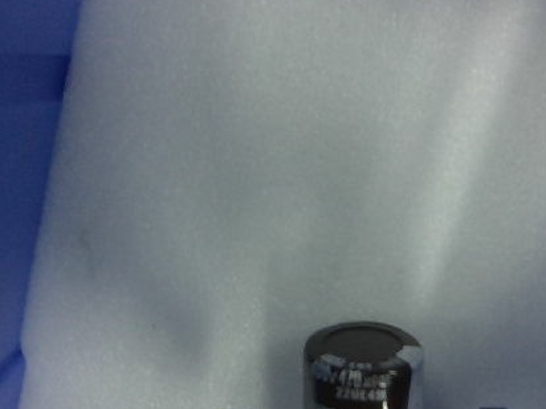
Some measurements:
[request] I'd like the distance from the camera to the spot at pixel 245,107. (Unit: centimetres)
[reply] ~17.9cm
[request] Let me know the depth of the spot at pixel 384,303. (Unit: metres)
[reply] ~0.188m
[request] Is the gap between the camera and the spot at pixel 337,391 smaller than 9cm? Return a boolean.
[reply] False
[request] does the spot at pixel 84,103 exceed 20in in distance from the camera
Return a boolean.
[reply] False
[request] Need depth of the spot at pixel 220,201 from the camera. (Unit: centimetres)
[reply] ~18.5cm
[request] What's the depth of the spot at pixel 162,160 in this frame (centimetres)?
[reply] ~18.4cm
